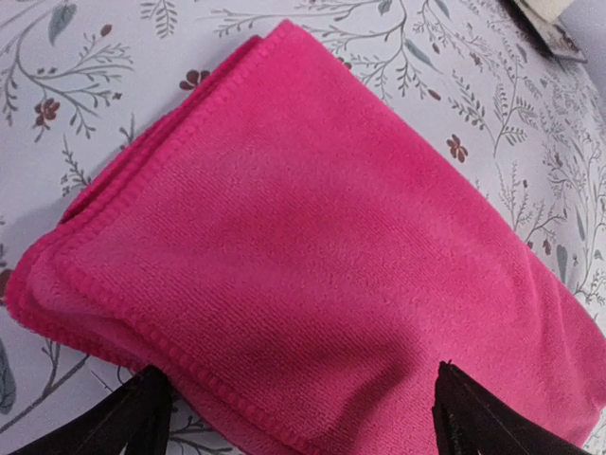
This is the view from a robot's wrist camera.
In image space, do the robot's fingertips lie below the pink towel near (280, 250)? yes
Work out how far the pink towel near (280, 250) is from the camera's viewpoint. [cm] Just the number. 11.0
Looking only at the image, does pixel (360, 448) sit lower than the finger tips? yes
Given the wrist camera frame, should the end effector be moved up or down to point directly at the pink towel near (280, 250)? up
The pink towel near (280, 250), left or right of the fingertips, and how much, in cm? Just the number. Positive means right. -0.7
